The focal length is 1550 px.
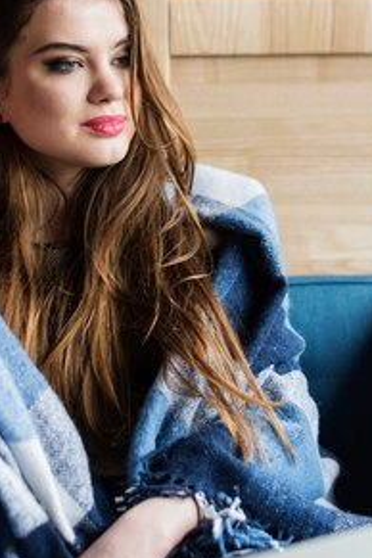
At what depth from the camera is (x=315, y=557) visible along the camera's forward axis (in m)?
1.10

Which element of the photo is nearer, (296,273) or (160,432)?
(160,432)

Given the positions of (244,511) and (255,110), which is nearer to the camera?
(244,511)

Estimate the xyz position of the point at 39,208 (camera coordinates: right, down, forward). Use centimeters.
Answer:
(-19, -9, 206)

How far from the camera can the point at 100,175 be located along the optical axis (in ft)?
6.75

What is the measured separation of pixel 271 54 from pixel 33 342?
2.09 ft

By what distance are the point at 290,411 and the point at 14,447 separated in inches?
15.8

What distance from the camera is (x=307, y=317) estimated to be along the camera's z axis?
227cm

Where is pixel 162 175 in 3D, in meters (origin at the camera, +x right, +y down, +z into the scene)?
(-0.03, -0.14, 2.05)

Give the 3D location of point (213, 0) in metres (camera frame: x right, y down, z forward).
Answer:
(0.04, -0.41, 2.29)

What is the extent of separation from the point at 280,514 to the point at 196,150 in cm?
65

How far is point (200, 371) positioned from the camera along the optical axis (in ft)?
6.33

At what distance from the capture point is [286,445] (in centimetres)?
196

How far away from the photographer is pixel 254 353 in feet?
6.57

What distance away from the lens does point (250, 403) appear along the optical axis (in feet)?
6.41

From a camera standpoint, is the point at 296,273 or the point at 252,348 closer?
the point at 252,348

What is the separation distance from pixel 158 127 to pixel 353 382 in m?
0.51

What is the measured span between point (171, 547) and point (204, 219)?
445mm

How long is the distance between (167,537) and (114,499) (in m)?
0.16

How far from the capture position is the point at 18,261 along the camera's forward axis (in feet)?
6.58

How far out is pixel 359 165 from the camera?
2.39 metres
